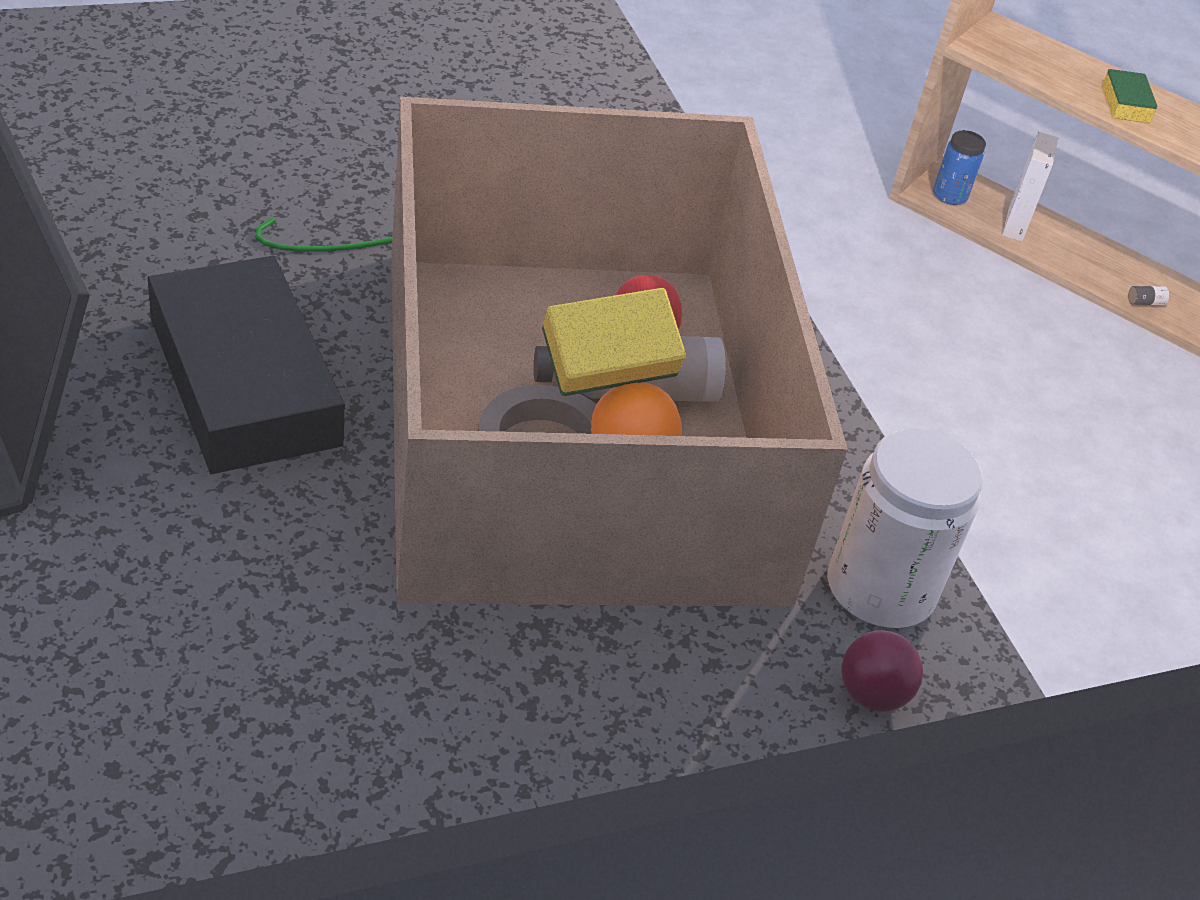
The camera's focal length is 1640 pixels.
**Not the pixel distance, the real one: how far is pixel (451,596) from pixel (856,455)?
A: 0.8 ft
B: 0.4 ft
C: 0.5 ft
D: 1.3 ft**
D

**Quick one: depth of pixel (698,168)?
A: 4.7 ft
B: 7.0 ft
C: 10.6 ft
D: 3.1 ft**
A

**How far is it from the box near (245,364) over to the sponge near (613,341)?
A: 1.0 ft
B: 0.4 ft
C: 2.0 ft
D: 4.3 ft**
A

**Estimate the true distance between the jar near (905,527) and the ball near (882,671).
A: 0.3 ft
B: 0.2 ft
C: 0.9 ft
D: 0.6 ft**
A

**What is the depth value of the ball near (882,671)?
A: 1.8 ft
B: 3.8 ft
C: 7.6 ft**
B

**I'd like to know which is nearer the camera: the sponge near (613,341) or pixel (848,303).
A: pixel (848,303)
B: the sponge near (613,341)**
B

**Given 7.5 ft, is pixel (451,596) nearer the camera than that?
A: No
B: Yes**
B

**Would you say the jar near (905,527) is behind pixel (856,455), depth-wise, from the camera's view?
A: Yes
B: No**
B

